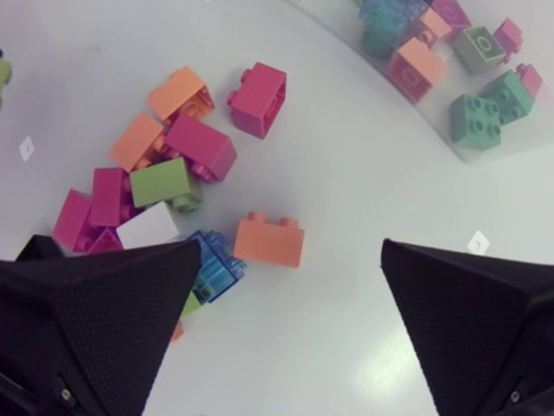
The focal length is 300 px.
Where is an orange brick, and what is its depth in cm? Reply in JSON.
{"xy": [269, 238], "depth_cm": 13.9}
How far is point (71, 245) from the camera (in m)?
0.13
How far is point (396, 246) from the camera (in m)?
0.09
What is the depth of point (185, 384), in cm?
14.2
